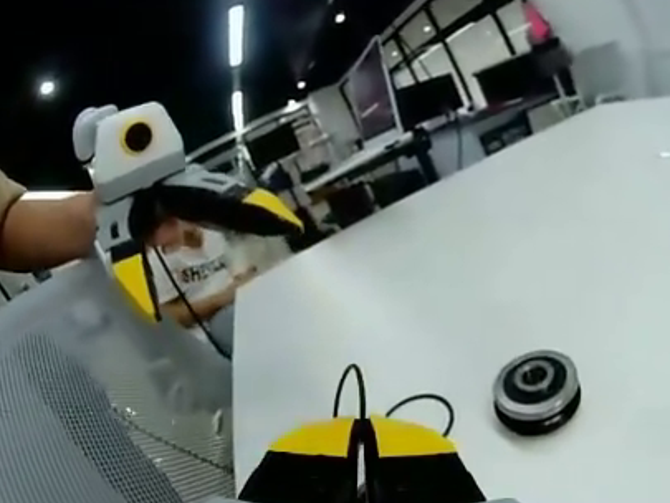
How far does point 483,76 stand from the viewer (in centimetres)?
262.0

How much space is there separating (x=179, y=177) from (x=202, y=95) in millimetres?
3989

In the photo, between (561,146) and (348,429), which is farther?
(561,146)

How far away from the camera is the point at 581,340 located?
6.29 inches

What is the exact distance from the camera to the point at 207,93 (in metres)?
3.589

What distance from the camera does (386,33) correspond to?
362.7 cm

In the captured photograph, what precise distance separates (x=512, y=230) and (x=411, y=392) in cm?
21.6

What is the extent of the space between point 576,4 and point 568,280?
222.9cm

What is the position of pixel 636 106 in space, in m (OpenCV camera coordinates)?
(0.703, -0.341, 0.544)

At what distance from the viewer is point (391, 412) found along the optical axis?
0.189 meters

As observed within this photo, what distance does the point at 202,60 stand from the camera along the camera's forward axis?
2.924 m

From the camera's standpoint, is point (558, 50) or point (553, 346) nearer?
point (553, 346)

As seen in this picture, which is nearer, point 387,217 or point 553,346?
point 553,346

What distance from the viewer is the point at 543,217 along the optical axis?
0.317m

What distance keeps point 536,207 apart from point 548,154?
24.1cm

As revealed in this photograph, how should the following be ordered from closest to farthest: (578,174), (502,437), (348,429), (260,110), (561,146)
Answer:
(348,429) → (502,437) → (578,174) → (561,146) → (260,110)

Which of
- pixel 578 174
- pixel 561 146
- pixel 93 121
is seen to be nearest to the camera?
pixel 93 121

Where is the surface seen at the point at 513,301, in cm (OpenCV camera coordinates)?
(12.7, 3.7, 22.5)

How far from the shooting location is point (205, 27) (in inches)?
95.33

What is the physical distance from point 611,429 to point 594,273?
0.133 metres

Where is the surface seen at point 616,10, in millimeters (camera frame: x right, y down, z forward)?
(1519, -1333, 1099)

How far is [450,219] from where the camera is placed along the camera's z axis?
43.9 centimetres

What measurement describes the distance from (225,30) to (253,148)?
1195mm
